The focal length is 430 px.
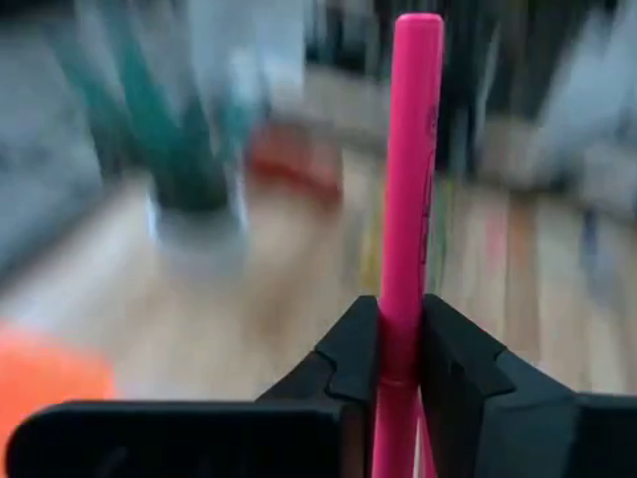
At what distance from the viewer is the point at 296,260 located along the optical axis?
49.8 cm

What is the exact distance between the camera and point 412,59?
3.11 inches

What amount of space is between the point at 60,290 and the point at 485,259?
0.47 metres

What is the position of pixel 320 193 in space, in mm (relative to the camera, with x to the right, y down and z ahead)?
(4, -60, 573)

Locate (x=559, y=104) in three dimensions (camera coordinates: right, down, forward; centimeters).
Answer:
(34.5, -19.4, 58.3)

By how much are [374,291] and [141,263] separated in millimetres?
253

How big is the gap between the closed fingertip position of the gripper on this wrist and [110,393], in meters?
0.34

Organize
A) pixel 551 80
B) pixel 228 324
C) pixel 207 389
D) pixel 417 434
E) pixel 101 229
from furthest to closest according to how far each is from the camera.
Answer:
pixel 551 80
pixel 101 229
pixel 228 324
pixel 207 389
pixel 417 434

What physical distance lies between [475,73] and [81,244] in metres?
0.53

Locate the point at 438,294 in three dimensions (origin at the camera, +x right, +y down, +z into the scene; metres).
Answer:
(0.136, 0.062, 0.474)

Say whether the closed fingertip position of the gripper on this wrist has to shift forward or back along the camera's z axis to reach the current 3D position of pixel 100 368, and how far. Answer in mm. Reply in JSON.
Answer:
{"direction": "forward", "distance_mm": 277}

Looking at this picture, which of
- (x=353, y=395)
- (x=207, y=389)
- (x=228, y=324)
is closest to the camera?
(x=353, y=395)

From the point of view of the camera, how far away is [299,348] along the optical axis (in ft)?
1.36

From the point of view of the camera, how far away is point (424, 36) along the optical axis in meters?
0.08

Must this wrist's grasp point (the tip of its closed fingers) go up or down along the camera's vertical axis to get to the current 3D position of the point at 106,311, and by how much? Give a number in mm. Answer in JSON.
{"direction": "down", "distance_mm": 50}

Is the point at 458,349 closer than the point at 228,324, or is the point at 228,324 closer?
the point at 458,349

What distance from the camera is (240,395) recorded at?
1.237 ft

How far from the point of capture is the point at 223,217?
1.433ft

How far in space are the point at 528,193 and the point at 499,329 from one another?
0.28 metres

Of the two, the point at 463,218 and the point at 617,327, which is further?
the point at 463,218

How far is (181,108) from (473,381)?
15.82 inches

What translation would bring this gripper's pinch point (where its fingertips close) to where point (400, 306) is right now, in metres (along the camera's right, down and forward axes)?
(-0.004, -0.006, -0.020)

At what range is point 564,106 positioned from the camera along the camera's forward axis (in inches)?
22.99

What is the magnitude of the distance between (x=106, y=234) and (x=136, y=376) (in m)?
0.19

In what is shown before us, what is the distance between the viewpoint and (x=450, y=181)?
63.2 cm

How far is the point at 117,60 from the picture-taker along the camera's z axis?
38.3cm

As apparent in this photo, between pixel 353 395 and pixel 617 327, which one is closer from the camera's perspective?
pixel 353 395
